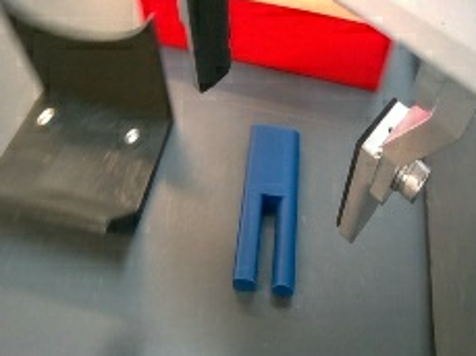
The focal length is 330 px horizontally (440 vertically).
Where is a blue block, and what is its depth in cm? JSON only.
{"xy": [273, 175], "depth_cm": 23.7}
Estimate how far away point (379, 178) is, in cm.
10.9
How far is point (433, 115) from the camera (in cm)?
8.8
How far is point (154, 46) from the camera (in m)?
0.228
